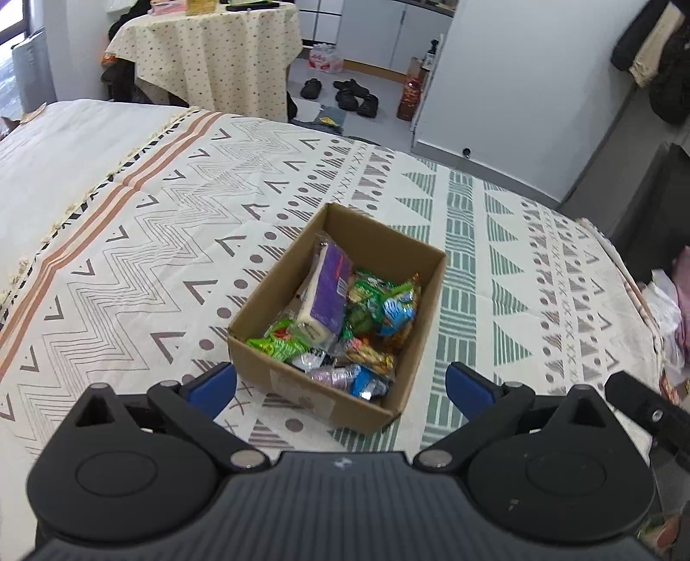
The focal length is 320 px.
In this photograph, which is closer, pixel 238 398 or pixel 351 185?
pixel 238 398

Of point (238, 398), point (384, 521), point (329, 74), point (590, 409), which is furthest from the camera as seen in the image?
point (329, 74)

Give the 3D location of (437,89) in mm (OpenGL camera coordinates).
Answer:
(461, 945, -1281)

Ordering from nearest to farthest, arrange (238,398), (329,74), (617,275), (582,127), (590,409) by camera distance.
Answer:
(590,409) < (238,398) < (617,275) < (582,127) < (329,74)

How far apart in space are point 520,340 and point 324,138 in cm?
53.6

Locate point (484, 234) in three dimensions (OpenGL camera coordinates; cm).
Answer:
(25.2, 9.3, -52.2)

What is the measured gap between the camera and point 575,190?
52.27 inches

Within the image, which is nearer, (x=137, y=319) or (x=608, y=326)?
(x=137, y=319)

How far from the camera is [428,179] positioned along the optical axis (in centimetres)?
59.2

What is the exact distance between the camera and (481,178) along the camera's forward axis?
4.871 feet

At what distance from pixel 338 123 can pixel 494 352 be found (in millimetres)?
1534

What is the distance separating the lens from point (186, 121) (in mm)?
601

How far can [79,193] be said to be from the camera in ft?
1.415

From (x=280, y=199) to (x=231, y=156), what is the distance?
16.5 centimetres

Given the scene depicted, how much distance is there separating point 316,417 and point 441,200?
1.451ft

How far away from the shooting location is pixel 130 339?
307mm

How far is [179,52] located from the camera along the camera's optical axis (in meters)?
0.586

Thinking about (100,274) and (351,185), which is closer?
(100,274)

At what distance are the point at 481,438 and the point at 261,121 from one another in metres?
0.728

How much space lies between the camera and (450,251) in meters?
0.486

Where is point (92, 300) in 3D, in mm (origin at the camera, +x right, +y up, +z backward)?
(-322, -17, -323)

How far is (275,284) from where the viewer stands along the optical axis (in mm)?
301

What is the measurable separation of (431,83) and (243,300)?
145.3cm
